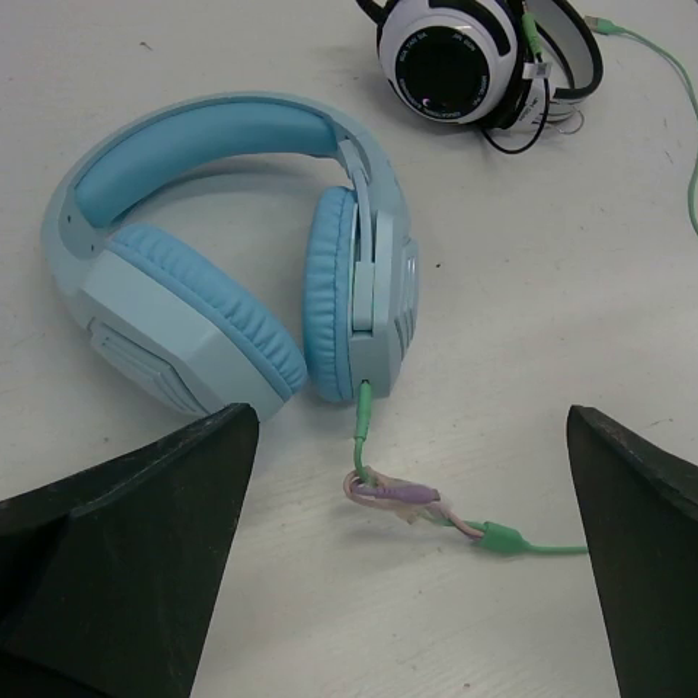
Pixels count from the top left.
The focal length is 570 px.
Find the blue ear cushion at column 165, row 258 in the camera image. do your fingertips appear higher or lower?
In the camera image, the fingertips appear lower than the blue ear cushion at column 165, row 258.

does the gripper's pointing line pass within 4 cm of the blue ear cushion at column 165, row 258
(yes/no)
no

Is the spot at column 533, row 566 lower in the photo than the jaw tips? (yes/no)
Yes.

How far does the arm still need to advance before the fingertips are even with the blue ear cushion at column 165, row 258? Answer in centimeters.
I'd say 9.6 cm.

